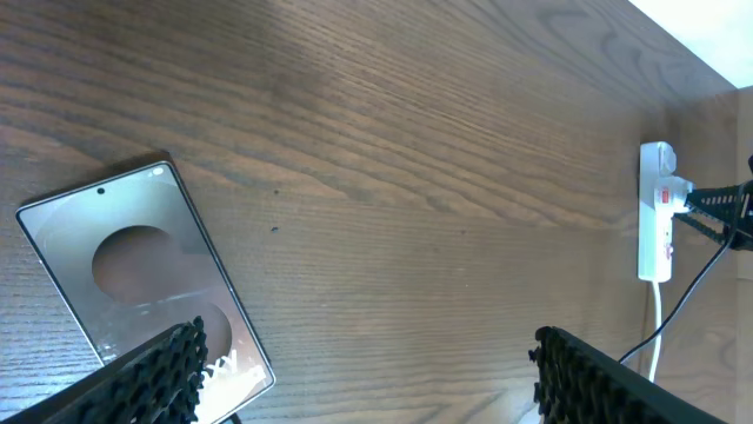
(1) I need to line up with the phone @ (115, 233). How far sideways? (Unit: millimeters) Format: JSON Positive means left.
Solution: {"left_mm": 147}
